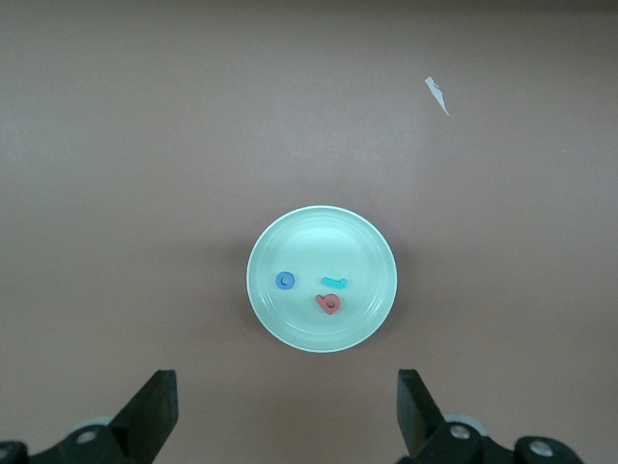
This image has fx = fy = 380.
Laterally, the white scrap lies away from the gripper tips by 169 mm to the right.
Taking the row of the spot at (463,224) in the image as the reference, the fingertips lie below it.
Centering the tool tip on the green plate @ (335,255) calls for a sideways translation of 42 mm to the right.
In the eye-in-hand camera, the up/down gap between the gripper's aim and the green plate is 5 mm up.
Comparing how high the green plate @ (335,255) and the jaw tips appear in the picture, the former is higher.
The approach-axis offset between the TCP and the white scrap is 338 mm.
